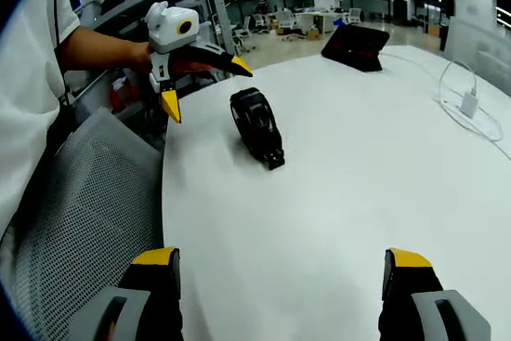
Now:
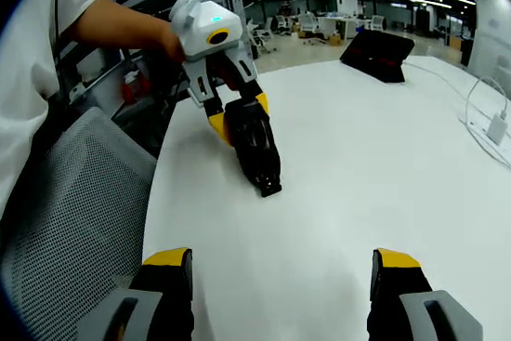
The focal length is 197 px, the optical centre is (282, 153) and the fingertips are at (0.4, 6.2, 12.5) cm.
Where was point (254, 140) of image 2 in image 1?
[261, 121]
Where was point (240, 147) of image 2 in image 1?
[246, 130]
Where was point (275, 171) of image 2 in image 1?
[278, 148]
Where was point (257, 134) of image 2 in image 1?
[261, 118]
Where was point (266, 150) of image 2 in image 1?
[270, 130]
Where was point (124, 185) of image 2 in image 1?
[134, 180]
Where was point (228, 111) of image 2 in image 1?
[234, 101]
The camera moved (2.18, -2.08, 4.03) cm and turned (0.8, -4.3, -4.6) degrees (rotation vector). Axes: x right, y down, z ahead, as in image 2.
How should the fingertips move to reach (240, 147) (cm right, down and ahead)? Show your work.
Same point in image 1: (246, 130)
Lens distortion: small
With the camera's turn undone = (246, 130) rotated by (-0.8, 4.3, 4.6) degrees = (263, 131)
Disparity in x = 263 - 240 = 23 px
Pixels from centre = 263 - 282 = -19 px
Depth = (focal length * move right - pixels from centre * move ahead) / disparity = (197 * 2.18 - (-19) * 4.03) / 23 = (429.46 - (-76.57)) / 23 = 506.03 / 23 = 22.0 cm
Right of the camera = (x - centre x) * depth / focal length = (240 - 282) * 22.0 / 197 = -4.7 cm
Down from the camera = (y - centre y) * depth / focal length = (147 - 153) * 22.0 / 197 = -0.7 cm
Offset = (right, down, depth) - fingertips = (-4.7, -0.7, 22.0) - (0.4, 6.2, 12.5) = (-5.1, -6.9, 9.5) cm
Between the fingers? no
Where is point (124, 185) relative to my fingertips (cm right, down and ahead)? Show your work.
Same point in image 1: (134, 180)
Lens distortion: too large to triangulate
Depth by eye ~ 22.4 cm
Right of the camera ~ -24.0 cm
Down from the camera ~ 4.9 cm
Offset = (right, down, depth) - fingertips = (-24.0, 4.9, 22.4) - (0.4, 6.2, 12.5) = (-24.4, -1.3, 9.9) cm
Between the fingers? no
